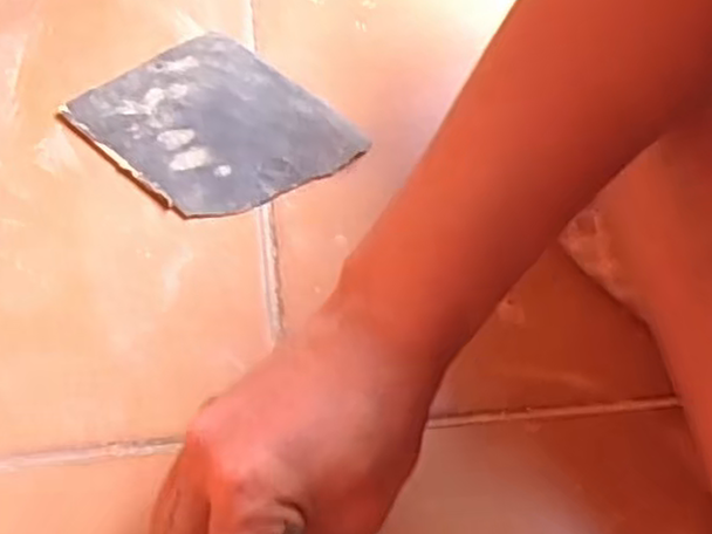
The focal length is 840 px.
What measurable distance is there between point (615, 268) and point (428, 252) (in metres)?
0.16

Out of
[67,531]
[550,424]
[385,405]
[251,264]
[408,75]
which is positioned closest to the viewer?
[385,405]

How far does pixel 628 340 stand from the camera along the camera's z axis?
1.352 feet

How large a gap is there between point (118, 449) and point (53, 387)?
0.04 m

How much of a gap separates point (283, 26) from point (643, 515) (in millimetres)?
360

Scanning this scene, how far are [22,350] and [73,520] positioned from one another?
87 mm

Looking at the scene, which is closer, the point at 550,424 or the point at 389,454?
the point at 389,454

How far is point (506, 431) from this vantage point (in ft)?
1.25

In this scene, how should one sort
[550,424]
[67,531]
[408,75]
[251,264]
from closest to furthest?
[67,531] < [550,424] < [251,264] < [408,75]

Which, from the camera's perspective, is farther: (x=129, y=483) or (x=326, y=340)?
(x=129, y=483)

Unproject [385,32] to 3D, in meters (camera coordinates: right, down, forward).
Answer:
(0.019, -0.153, 0.549)

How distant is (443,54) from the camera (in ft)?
1.74

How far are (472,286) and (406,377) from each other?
0.04m

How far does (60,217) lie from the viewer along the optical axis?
1.442 ft

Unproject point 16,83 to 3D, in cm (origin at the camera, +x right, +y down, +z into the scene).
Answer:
(-20.1, -10.9, 50.0)

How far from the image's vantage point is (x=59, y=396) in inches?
14.84

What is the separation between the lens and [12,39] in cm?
52.3

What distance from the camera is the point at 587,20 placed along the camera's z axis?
10.57 inches

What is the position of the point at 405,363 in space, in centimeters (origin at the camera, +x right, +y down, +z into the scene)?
(1.7, 3.3, 28.5)

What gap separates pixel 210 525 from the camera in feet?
0.92

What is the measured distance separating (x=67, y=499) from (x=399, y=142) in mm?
254

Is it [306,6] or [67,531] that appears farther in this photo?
[306,6]

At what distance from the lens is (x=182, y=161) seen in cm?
46.2
